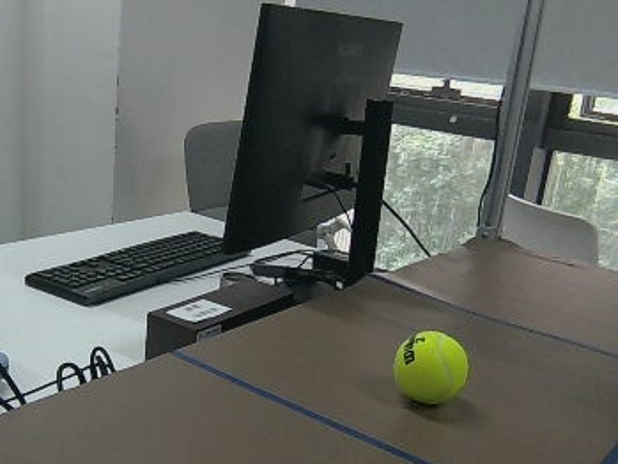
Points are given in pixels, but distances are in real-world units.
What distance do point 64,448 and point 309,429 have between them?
210 millimetres

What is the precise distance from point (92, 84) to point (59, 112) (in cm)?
17.6

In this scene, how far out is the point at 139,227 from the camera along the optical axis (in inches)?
66.74

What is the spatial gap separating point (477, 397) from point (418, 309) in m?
0.24

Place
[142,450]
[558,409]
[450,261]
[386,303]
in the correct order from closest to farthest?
[142,450] < [558,409] < [386,303] < [450,261]

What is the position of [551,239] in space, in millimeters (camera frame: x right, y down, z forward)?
(615, 24, 2180)

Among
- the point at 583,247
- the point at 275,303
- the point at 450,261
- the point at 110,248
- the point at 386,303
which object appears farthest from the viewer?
the point at 583,247

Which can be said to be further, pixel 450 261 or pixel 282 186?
pixel 450 261

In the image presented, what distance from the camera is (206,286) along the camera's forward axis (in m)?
1.37

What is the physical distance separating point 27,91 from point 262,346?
2.01 meters

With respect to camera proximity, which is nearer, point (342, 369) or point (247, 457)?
point (247, 457)

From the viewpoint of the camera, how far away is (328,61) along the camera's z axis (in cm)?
120.3

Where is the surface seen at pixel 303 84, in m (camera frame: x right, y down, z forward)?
(-0.009, -0.200, 1.144)

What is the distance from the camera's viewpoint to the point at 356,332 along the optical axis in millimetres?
951

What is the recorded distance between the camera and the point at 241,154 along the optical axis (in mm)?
1039

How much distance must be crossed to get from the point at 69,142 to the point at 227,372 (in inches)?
74.68

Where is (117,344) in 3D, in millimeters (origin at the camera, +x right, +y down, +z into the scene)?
(-258, 151, 1083)

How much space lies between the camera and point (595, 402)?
2.770 feet

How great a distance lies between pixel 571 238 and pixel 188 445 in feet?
5.51

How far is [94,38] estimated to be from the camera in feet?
7.91

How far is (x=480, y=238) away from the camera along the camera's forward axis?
1.46 meters

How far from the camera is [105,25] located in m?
2.38

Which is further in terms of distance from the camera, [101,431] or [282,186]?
[282,186]
